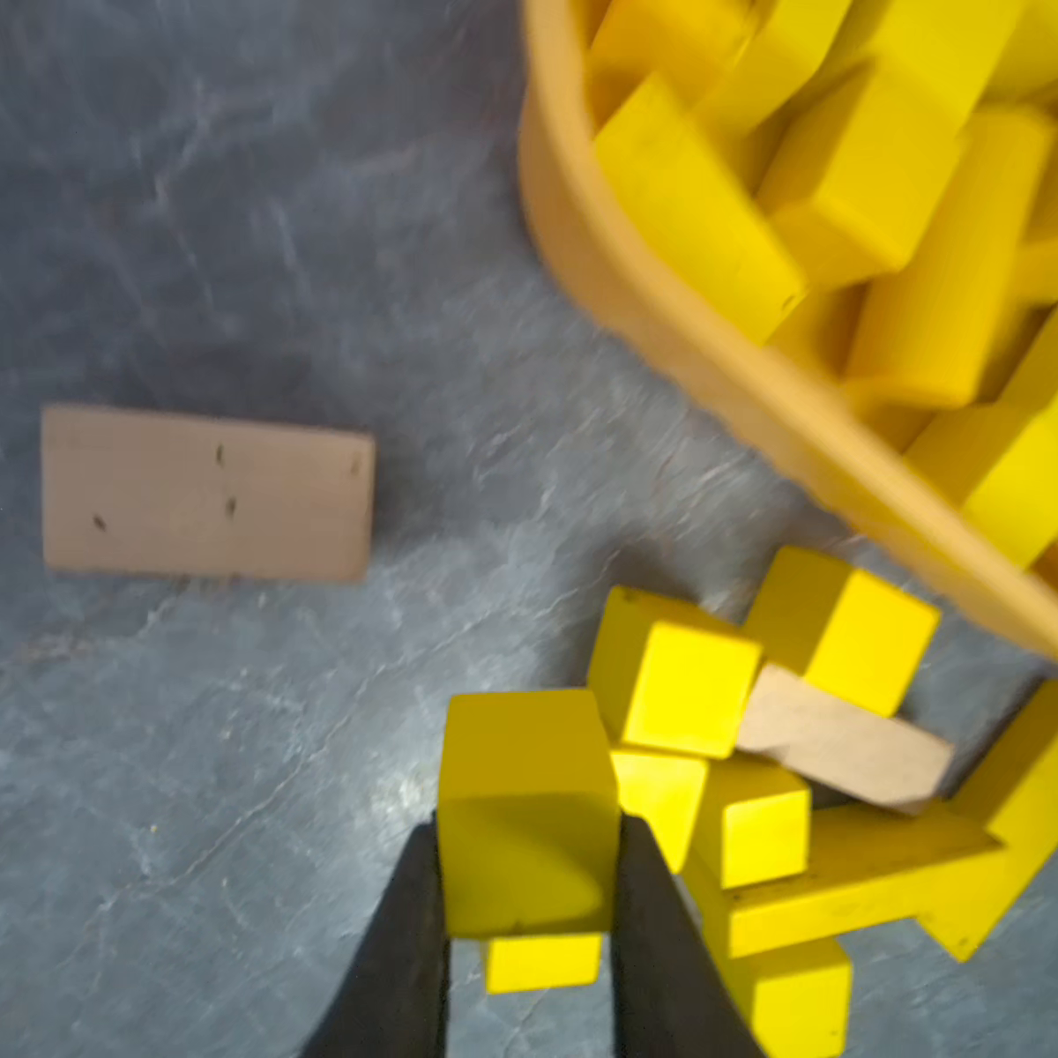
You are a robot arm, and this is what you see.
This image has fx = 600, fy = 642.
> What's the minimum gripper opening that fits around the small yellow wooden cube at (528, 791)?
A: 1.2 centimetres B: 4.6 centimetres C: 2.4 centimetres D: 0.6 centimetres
C
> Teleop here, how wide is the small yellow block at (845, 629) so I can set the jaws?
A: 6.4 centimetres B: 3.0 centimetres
B
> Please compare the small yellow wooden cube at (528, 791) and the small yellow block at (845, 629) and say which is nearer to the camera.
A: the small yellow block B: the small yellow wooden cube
B
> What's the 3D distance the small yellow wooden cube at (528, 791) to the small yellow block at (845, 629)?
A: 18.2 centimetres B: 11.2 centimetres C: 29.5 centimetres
B
